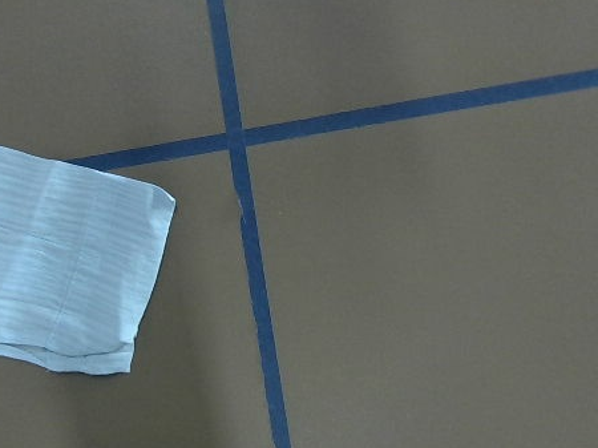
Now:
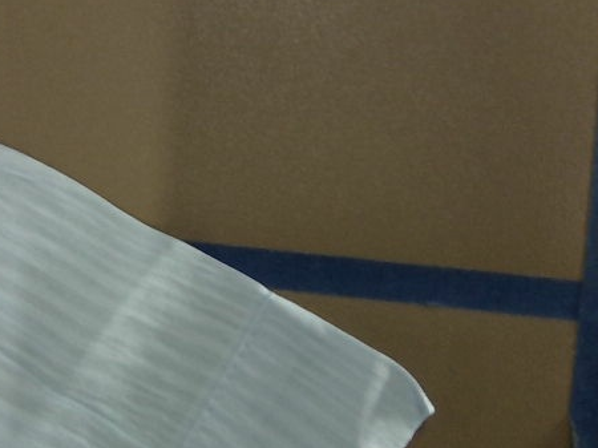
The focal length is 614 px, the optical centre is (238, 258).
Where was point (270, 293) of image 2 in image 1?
[100, 172]
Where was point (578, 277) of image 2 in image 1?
[224, 131]
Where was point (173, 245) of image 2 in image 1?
[56, 163]
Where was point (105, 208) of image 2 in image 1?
[25, 155]
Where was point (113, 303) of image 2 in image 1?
[38, 193]
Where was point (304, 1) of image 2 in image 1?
[83, 47]
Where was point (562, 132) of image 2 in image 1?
[202, 72]
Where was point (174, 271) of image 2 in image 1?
[60, 174]
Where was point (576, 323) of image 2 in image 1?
[227, 151]
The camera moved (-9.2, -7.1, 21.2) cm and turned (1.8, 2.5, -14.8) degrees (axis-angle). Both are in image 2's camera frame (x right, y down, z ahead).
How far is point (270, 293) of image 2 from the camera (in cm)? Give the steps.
In image 1: (100, 172)
Lens distortion: small
Corrected for the turn = (100, 172) rotated by (-1.8, -2.5, 14.8) degrees = (97, 155)
Parallax in x = 97 − 270 = -173 px
Pixels from centre = 97 − 238 = -141 px
Depth = (focal length × move right − pixels from centre × move ahead) / parallax = (614 × (-9.2) − (-141) × 21.2) / (-173) = (-5648.8 − (-2989.2)) / (-173) = -2659.6 / (-173) = 15.4 cm
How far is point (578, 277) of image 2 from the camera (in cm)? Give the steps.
In image 1: (224, 131)
Lens distortion: small
Corrected for the turn = (224, 131) rotated by (-1.8, -2.5, 14.8) degrees = (228, 148)
Parallax in x = 228 − 578 = -350 px
Pixels from centre = 228 − 238 = -10 px
Depth = (focal length × move right − pixels from centre × move ahead) / parallax = (614 × (-9.2) − (-10) × 21.2) / (-350) = (-5648.8 − (-212)) / (-350) = -5436.8 / (-350) = 15.5 cm
